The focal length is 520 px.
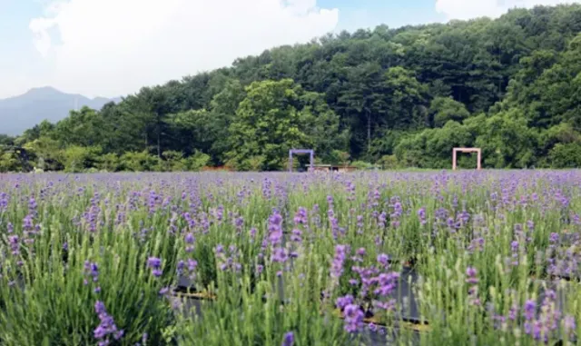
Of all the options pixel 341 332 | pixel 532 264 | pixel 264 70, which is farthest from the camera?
pixel 264 70

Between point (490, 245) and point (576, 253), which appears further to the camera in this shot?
point (576, 253)

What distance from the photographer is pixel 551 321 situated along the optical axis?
1552mm

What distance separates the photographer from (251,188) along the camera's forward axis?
235 inches

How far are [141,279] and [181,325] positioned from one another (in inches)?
15.9

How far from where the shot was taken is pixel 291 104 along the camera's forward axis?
4416 centimetres

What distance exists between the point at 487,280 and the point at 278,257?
4.90 ft

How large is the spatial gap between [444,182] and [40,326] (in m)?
5.44

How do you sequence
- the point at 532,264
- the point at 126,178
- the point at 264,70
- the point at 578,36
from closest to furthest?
the point at 532,264 < the point at 126,178 < the point at 578,36 < the point at 264,70

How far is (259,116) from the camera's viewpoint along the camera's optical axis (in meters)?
39.5

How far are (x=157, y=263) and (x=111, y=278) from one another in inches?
12.5

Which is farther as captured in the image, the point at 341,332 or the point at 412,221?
the point at 412,221

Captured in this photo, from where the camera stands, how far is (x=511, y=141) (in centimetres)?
3288

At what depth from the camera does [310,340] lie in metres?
1.74

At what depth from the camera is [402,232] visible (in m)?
3.87

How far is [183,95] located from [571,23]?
38.7 meters

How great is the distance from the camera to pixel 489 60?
162 ft

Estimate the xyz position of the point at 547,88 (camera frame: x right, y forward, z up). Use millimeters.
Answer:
(18063, 36219, 5925)

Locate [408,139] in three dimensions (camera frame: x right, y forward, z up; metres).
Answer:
(9.79, 42.66, 2.78)

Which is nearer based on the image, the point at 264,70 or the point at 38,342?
the point at 38,342

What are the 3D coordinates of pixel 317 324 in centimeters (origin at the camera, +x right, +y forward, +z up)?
(9, 168, -49)

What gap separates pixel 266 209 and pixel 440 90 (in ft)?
158

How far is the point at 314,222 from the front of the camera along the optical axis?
10.8ft
